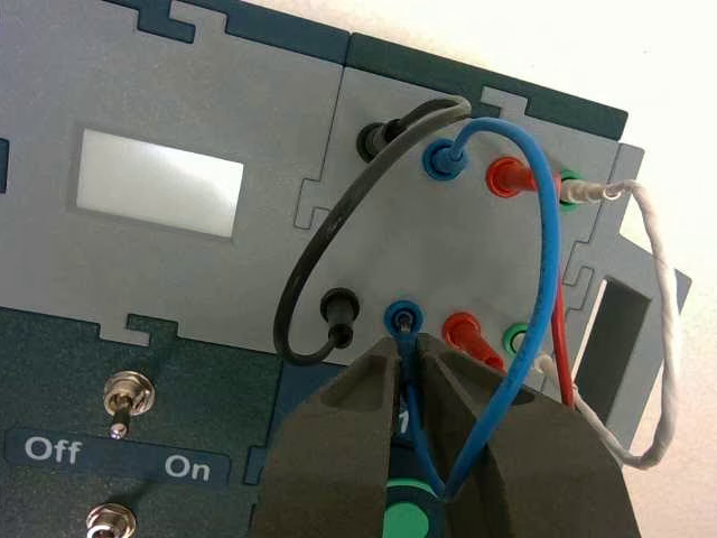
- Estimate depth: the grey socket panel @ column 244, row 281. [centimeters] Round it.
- 16cm
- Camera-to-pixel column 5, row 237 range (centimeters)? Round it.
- 15cm
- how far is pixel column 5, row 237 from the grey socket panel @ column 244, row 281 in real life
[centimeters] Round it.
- 8cm
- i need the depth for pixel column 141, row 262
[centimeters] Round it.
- 16cm
